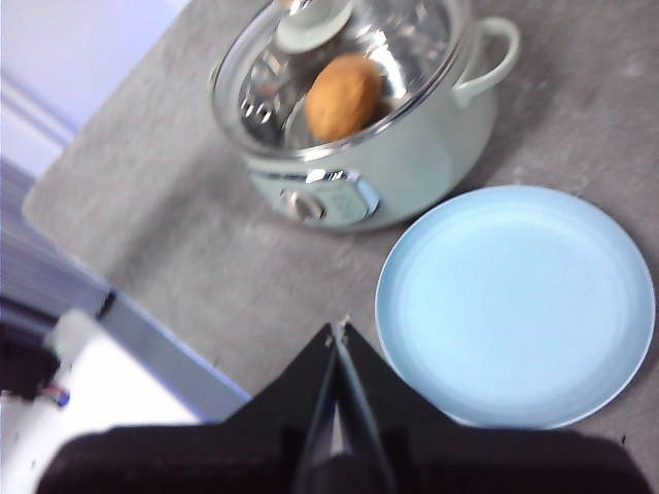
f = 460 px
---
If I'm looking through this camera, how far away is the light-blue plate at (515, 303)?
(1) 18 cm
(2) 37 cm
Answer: 2
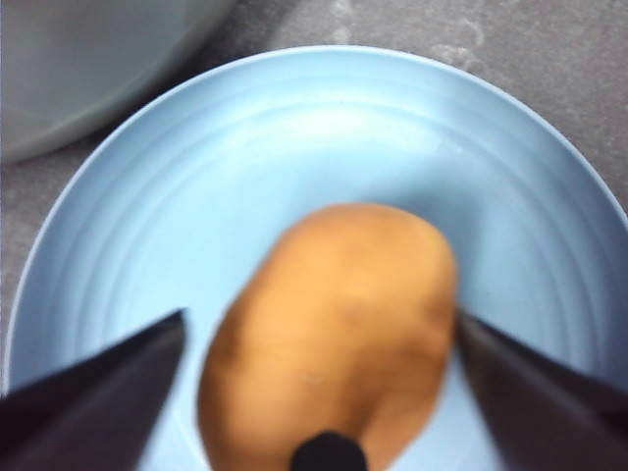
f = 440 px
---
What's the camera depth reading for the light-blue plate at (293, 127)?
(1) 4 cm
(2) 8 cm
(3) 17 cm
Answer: 3
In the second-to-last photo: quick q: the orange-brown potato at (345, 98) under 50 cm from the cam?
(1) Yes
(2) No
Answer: 1
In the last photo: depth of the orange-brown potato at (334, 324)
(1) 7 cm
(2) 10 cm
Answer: 2
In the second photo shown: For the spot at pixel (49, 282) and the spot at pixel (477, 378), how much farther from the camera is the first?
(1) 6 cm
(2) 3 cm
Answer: 2
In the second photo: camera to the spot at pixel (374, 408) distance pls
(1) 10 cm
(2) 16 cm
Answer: 1
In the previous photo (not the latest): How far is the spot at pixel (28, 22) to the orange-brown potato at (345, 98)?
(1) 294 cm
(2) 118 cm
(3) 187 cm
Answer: 2
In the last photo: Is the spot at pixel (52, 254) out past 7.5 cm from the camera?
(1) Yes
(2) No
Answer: 1
